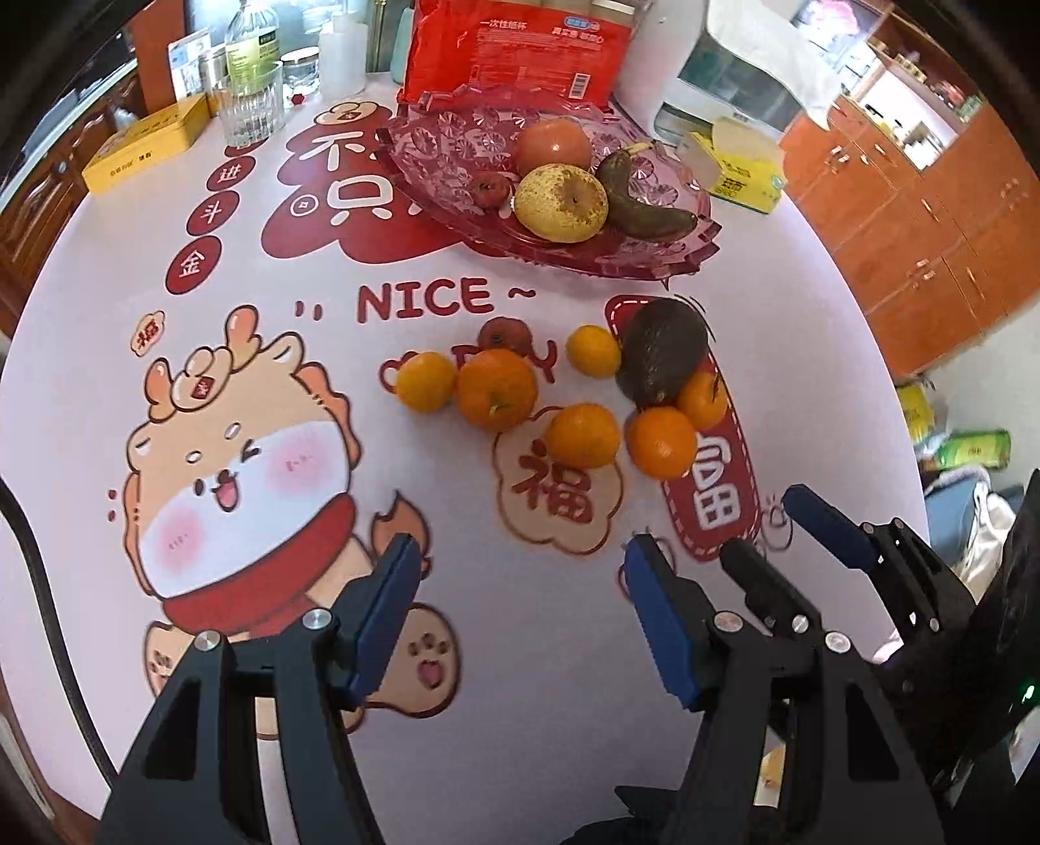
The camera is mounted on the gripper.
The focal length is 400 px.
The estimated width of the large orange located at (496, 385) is 4.4 cm.
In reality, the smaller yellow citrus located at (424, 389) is 3.1 cm wide.
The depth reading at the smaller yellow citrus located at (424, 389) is 20.7 cm.
